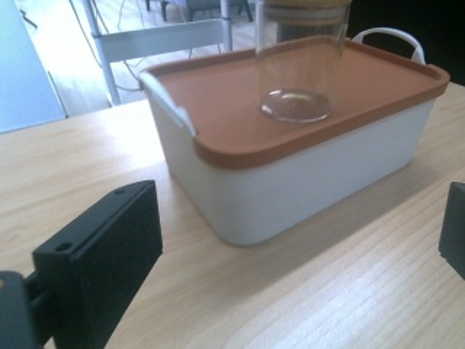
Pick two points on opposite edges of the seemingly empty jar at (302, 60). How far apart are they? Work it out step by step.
True span ≈ 6.0 cm
Opposite edges: (256, 58), (340, 62)
Apparent span = √((340 − 256)² + (62 − 58)²) = 84 px
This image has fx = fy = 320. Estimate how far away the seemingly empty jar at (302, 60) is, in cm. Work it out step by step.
Depth = focal length × true span / apparent span = 320 × 6.0 / 84 = 22.9 cm
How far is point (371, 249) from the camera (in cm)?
25.4
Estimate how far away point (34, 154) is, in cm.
35.0
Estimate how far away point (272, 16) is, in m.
0.200
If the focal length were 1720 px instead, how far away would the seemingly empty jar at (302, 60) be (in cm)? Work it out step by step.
Depth = focal length × true span / apparent span = 1720 × 6.0 / 84 = 122.9 cm
